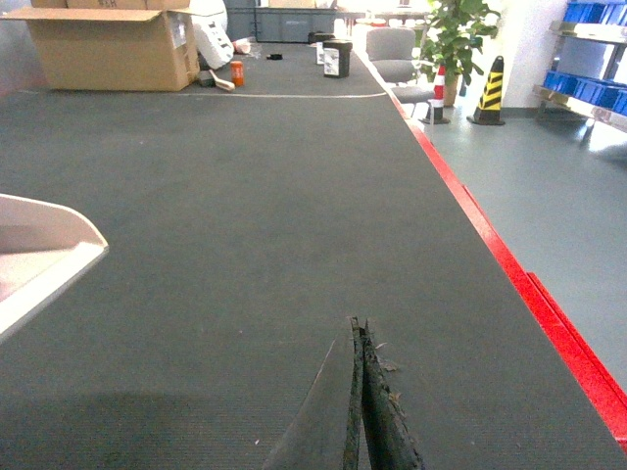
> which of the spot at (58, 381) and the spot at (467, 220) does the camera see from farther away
the spot at (467, 220)
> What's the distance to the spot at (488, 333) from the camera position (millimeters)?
407 millimeters
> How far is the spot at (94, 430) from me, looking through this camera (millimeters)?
312 millimeters
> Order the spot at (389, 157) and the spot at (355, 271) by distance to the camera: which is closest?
the spot at (355, 271)
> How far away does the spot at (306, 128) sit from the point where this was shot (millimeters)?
1022 millimeters
